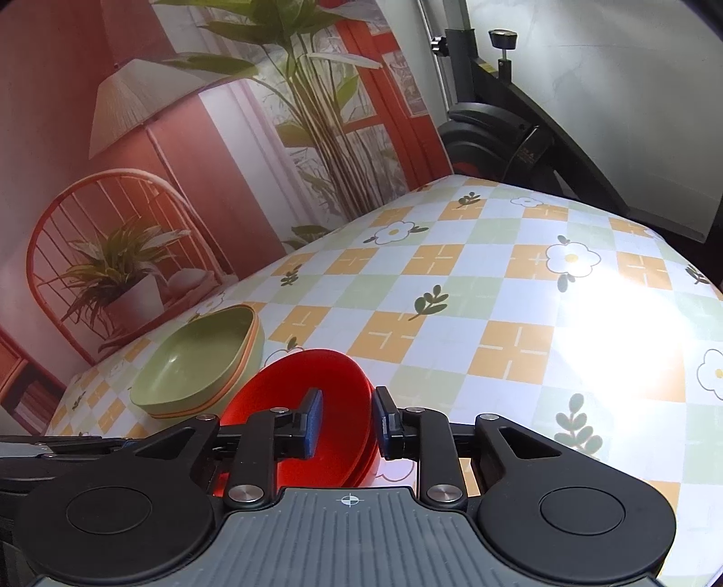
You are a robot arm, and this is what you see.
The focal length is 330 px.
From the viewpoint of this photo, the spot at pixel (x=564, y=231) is 297 millimeters away.
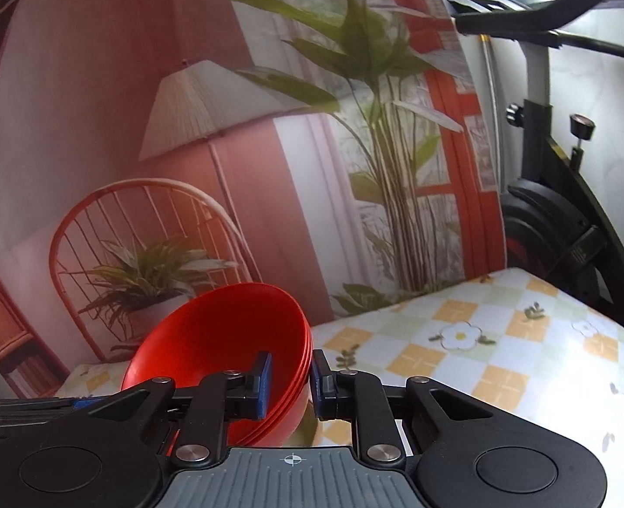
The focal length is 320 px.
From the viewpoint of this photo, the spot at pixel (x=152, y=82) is 427 millimeters away.
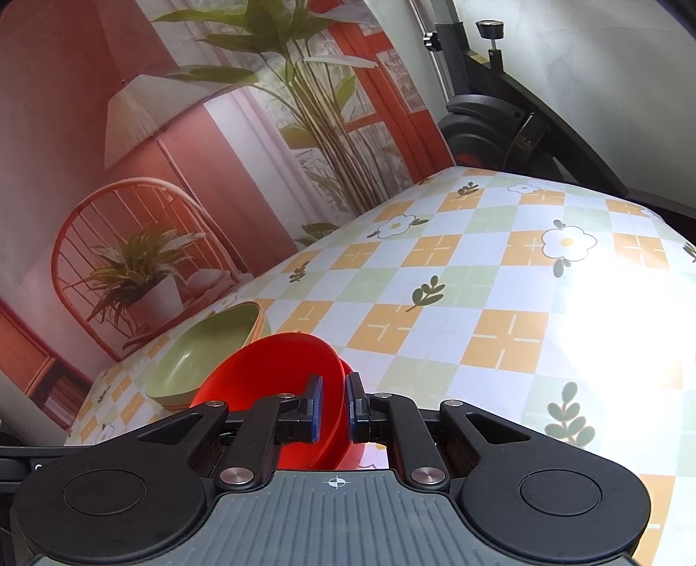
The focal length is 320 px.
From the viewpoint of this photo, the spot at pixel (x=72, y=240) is 509 millimeters away.
